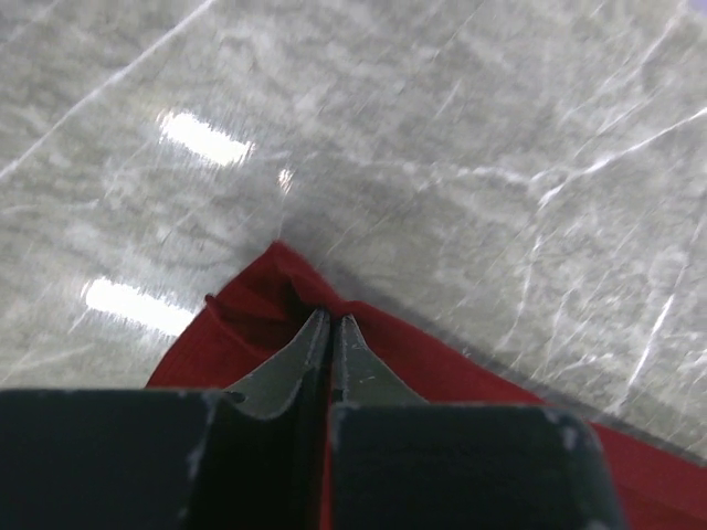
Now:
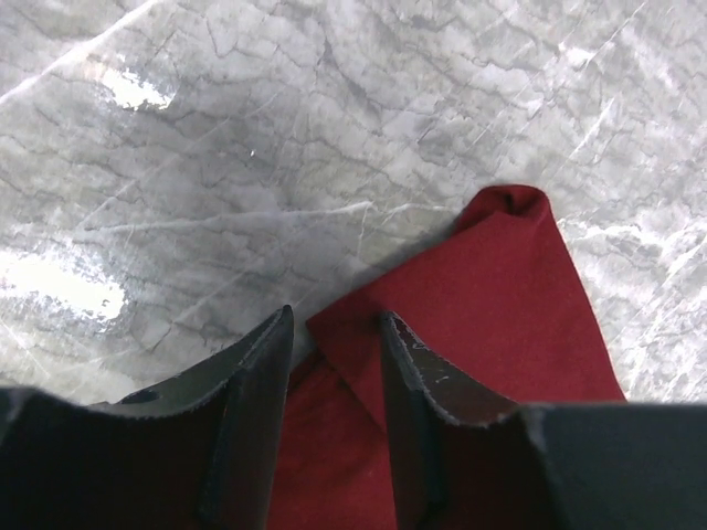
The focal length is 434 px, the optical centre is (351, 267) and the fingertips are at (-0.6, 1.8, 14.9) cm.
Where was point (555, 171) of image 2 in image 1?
[423, 129]
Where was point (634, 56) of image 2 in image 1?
[473, 49]
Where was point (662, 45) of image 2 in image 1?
[494, 40]
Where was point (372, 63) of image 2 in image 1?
[282, 68]
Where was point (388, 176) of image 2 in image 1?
[301, 135]
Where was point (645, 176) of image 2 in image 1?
[500, 131]
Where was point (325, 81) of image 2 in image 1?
[254, 80]
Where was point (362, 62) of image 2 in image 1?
[276, 68]
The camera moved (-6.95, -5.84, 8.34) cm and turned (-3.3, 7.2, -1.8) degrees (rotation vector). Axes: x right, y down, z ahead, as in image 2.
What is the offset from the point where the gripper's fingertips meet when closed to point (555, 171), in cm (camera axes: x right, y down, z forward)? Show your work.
Match in image 1: (423, 129)
Lens distortion: small
Without the rotation = (423, 129) rotated by (3.3, -7.2, 1.8) degrees = (373, 105)
Disparity in x = 373 - 555 = -182 px
Pixels from centre = 373 - 351 = 22 px
Depth = (focal length × move right - pixels from centre × move ahead) / disparity = (434 × (-6.95) - 22 × 8.34) / (-182) = (-3016.3 - 183.48) / (-182) = -3199.78 / (-182) = 17.6 cm
Right of the camera = (x - centre x) × depth / focal length = (555 - 351) × 17.6 / 434 = 8.3 cm
Down from the camera = (y - centre y) × depth / focal length = (171 - 267) × 17.6 / 434 = -3.9 cm
From the fingertips = (right, down, depth) - fingertips = (8.3, -3.9, 17.6) - (-0.6, 1.8, 14.9) = (8.9, -5.7, 2.7) cm
Between the fingers? no
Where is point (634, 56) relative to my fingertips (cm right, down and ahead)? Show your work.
Match in image 1: (473, 49)
Lens distortion: small
Without the rotation = (473, 49) rotated by (3.3, -7.2, 1.8) degrees = (426, 27)
Disparity in x = 426 - 634 = -208 px
Pixels from centre = 426 - 351 = 75 px
Depth = (focal length × move right - pixels from centre × move ahead) / disparity = (434 × (-6.95) - 75 × 8.34) / (-208) = (-3016.3 - 625.5) / (-208) = -3641.8 / (-208) = 17.5 cm
Right of the camera ≈ 11.6 cm
Down from the camera ≈ -8.6 cm
From the fingertips = (right, down, depth) - fingertips = (11.6, -8.6, 17.5) - (-0.6, 1.8, 14.9) = (12.2, -10.4, 2.6) cm
Between the fingers? no
